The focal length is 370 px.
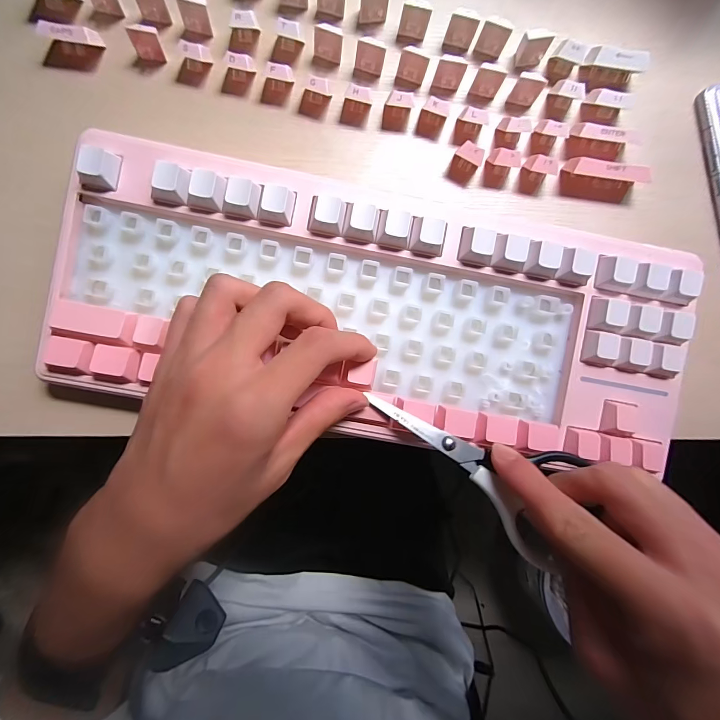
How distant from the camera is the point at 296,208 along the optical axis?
19.8cm

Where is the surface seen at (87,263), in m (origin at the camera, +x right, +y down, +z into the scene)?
(-0.150, -0.053, 0.194)

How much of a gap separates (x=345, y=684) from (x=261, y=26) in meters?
0.470

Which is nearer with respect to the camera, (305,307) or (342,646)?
(305,307)

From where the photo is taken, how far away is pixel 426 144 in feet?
0.786

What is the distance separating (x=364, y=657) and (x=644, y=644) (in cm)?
27.9

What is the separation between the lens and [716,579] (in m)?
0.142

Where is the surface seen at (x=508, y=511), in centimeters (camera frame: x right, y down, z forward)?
(7.4, 7.6, 18.7)

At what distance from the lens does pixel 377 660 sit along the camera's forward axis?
1.112ft

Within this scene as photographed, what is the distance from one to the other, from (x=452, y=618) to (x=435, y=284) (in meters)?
0.388

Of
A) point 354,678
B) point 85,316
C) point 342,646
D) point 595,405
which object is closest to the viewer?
point 85,316

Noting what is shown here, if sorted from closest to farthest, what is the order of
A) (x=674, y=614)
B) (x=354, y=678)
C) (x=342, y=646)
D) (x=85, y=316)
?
(x=674, y=614)
(x=85, y=316)
(x=354, y=678)
(x=342, y=646)

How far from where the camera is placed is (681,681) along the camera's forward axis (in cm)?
13.3

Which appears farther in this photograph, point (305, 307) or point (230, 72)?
point (230, 72)

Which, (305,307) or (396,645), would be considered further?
(396,645)

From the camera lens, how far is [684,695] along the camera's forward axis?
133 millimetres

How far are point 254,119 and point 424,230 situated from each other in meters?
0.133

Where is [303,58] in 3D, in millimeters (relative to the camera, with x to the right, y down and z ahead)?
(-37, -195, 232)

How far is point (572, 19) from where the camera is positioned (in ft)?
0.882

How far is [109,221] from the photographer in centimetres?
19.3

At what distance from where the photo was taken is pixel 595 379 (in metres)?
0.214

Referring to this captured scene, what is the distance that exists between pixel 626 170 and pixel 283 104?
21.9 centimetres
